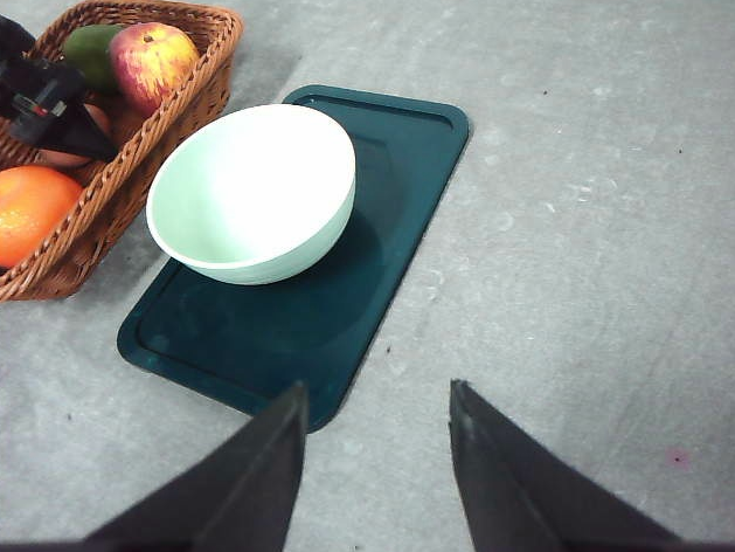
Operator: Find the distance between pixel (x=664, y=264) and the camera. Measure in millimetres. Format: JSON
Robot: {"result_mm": 312}
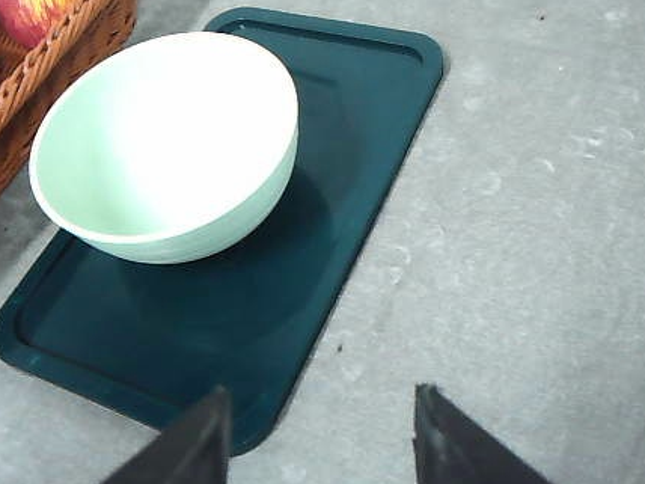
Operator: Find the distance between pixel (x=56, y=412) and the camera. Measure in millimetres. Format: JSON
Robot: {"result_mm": 326}
